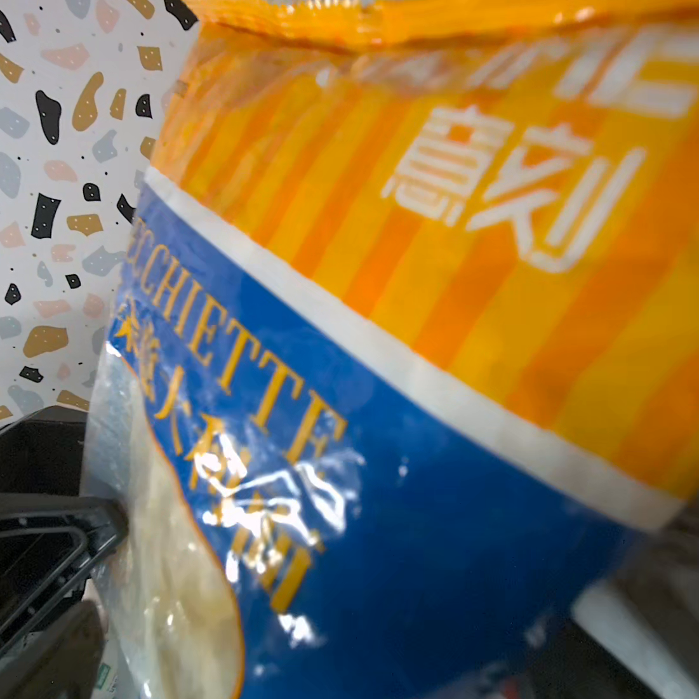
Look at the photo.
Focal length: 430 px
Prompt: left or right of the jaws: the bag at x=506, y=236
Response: Right.

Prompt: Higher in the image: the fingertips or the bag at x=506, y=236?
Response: The bag at x=506, y=236.

